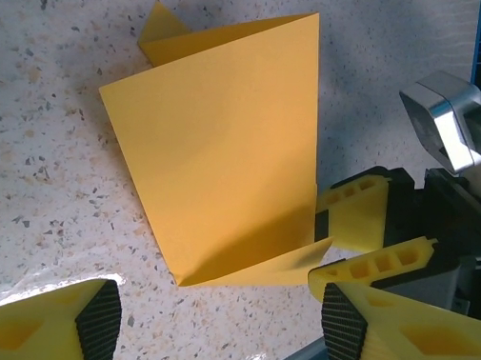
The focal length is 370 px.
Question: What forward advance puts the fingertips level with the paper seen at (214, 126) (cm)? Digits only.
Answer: 7

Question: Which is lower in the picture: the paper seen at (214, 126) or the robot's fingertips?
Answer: the robot's fingertips

